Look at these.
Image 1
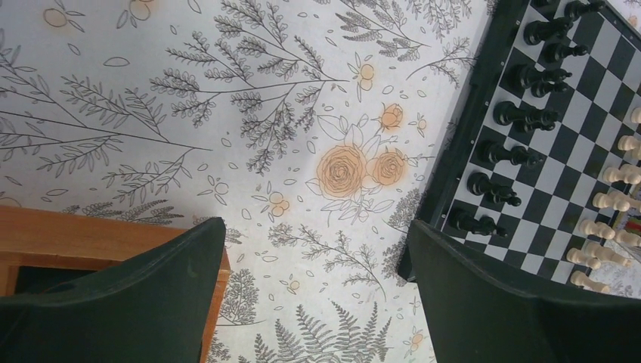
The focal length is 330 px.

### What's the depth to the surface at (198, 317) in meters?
0.118 metres

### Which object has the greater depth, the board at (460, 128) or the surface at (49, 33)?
the board at (460, 128)

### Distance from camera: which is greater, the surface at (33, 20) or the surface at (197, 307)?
the surface at (33, 20)

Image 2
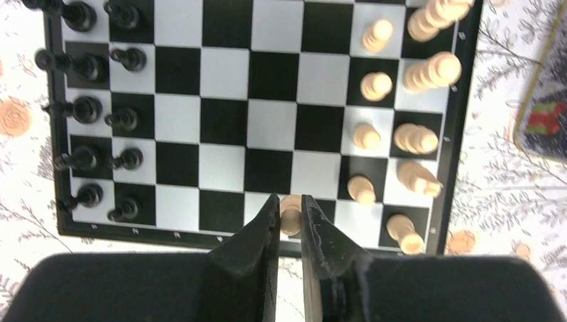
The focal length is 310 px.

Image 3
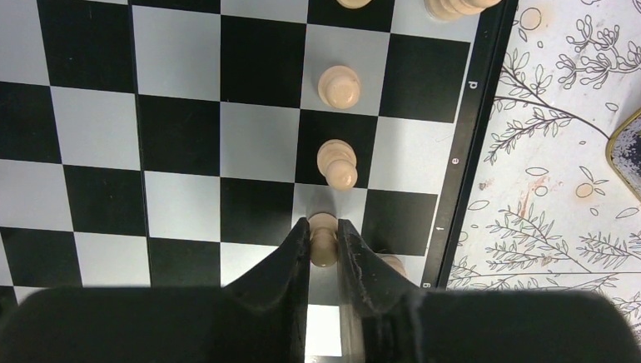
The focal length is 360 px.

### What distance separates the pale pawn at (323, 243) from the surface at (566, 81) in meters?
0.130 metres

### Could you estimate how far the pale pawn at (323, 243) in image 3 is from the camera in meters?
0.138 metres

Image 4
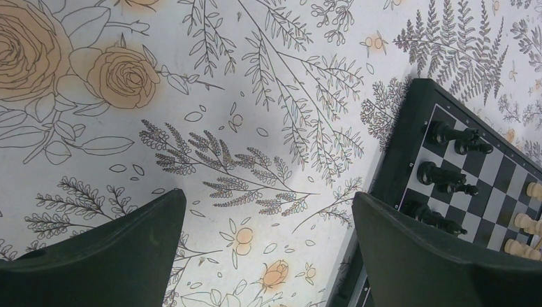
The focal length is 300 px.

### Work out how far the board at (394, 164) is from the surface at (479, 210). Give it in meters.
0.130 metres

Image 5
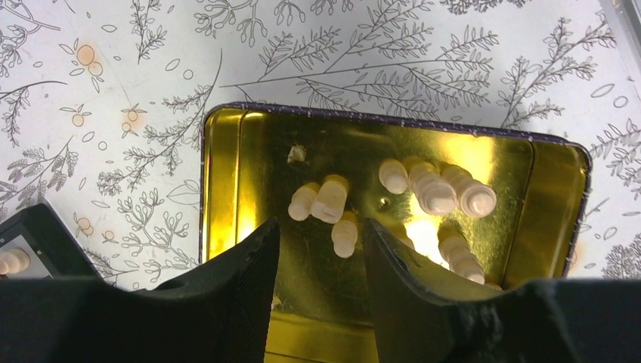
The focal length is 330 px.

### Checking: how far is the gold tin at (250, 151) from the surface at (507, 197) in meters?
0.154 metres

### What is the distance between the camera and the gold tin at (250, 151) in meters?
0.198 metres

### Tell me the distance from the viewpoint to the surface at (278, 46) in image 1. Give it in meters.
0.197 metres

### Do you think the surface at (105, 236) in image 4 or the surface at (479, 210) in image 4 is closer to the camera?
the surface at (105, 236) in image 4

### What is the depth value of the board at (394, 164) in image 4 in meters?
0.216 metres

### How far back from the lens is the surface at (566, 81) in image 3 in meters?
0.157 metres

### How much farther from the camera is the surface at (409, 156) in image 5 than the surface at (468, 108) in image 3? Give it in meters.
0.046 metres

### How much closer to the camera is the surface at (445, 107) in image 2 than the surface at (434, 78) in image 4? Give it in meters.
0.042 metres

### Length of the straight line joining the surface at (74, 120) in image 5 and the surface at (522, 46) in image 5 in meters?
0.277 metres

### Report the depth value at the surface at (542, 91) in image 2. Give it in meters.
0.191 metres

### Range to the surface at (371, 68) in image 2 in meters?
0.195 metres

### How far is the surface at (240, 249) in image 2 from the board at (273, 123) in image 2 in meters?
0.135 metres

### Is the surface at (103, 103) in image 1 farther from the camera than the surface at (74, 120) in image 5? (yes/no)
no

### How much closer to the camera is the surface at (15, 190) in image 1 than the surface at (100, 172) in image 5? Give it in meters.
0.057 metres

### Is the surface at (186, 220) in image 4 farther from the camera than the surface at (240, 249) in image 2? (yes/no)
yes

